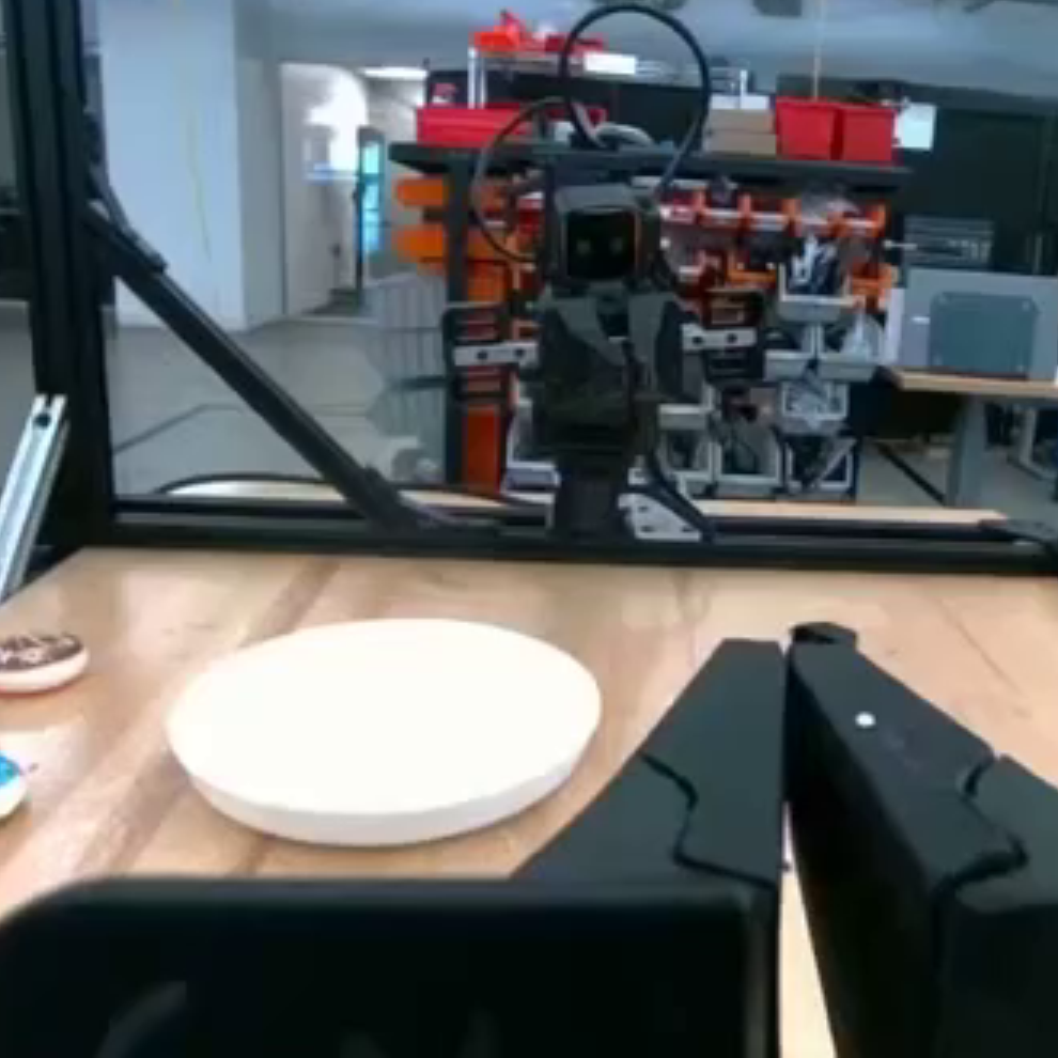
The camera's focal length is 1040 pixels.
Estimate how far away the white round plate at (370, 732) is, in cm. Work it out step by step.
True size: about 18.1 cm
Edges: (168, 732), (591, 732)
Apparent size = 591 - 168 = 423 px
Distance = focal length * true size / apparent size = 1040 * 18.1 / 423 = 44.5 cm
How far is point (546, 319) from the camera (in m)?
0.56
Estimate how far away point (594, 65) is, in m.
3.58
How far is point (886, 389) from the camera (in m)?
2.49
